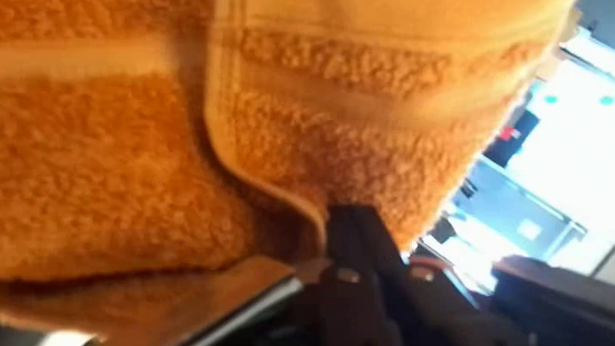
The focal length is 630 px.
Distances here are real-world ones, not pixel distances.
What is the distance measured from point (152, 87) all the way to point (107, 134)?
16 mm

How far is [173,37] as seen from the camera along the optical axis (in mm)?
152

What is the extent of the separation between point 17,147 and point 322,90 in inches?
2.89

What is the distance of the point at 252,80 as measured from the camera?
156mm

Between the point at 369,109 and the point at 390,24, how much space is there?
2.1cm

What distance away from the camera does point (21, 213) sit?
5.40 inches

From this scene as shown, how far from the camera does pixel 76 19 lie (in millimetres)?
142

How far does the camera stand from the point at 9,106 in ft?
0.46

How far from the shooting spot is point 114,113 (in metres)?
0.15

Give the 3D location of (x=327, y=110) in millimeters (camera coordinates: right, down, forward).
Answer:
(5, -16, 159)

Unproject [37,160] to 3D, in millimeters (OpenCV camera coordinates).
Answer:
(-62, -3, 139)

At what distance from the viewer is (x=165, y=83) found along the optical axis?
0.15 meters

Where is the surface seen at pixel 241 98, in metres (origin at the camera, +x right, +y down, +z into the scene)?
(-0.017, -0.019, 0.157)

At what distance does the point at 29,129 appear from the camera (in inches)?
5.50

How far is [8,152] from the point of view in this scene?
137 mm
